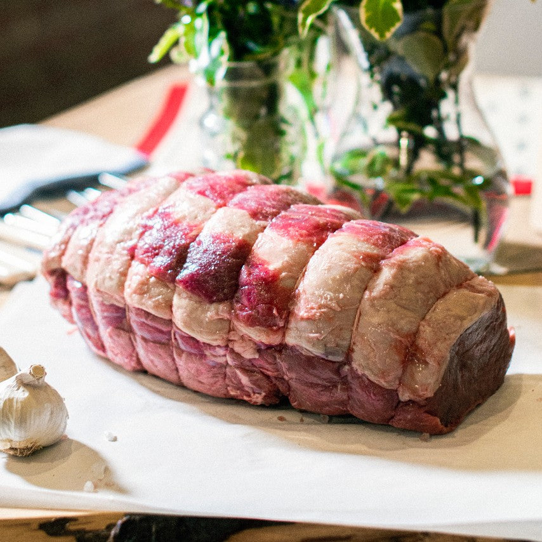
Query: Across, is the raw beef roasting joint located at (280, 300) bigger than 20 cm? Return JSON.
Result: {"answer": false}
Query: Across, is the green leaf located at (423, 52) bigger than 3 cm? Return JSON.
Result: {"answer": true}
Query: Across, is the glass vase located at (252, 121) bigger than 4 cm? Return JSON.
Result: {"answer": true}
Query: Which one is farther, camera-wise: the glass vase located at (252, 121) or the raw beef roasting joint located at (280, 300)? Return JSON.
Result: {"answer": "glass vase"}
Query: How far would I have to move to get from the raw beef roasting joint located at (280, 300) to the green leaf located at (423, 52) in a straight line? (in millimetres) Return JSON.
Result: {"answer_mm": 274}
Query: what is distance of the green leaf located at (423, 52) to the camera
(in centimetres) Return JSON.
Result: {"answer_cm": 96.4}
